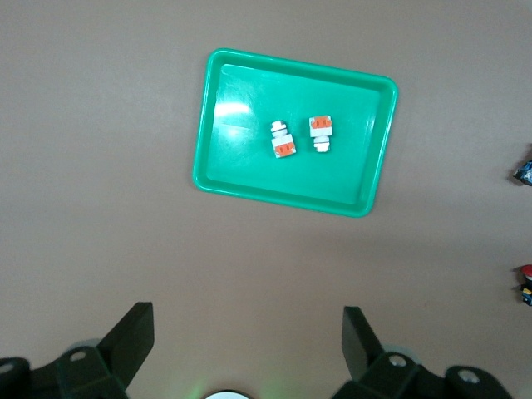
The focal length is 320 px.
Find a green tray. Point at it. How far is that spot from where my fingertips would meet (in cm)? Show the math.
Where the fingertips would meet: pixel (248, 324), depth ≈ 16.4 cm
Green tray: pixel (250, 166), depth ≈ 61.3 cm
Ahead = object depth - fingertip depth = 61.3 - 16.4 = 44.9 cm
Right of the fingertips ≈ -2.4 cm
Down from the fingertips ≈ -13.1 cm
Distance = √(ahead² + right² + down²) = √(44.9² + (-2.4)² + (-13.1)²) = 46.8 cm
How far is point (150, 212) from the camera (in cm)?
63.1
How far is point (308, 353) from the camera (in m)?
0.682
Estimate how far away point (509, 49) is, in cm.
56.5
